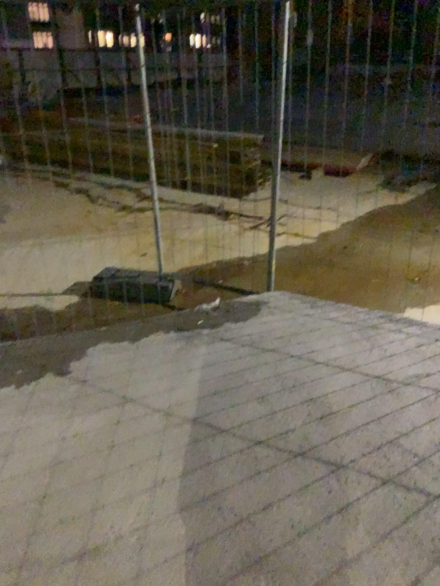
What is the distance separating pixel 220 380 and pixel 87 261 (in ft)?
7.71

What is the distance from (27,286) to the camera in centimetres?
396

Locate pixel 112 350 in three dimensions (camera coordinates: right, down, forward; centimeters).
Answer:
(-59, 35, 268)

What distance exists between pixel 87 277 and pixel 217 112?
1866 mm

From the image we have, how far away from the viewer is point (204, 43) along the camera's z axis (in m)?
2.91

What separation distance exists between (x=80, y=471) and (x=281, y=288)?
244 cm

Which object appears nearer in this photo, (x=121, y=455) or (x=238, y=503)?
(x=238, y=503)

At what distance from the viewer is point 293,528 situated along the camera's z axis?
1.56 meters

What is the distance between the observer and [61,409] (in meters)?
2.24

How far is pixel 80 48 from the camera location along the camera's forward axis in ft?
7.90

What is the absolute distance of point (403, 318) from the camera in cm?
277

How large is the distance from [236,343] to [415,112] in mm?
1507

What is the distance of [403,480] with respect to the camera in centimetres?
171

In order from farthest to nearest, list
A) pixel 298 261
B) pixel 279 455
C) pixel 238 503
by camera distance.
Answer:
pixel 298 261
pixel 279 455
pixel 238 503

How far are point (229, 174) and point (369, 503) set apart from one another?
207 cm

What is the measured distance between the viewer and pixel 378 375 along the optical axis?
229cm

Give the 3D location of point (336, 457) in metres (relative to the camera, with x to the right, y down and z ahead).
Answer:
(0.44, 0.64, 1.83)

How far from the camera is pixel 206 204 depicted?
3186 mm

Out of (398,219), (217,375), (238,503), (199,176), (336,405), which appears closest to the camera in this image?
(238,503)

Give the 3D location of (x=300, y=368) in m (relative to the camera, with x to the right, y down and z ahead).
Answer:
(0.40, 0.40, 2.39)

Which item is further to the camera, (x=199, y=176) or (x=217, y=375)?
(x=199, y=176)

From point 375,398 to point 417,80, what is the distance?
5.10 feet

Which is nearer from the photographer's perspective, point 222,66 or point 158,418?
point 158,418
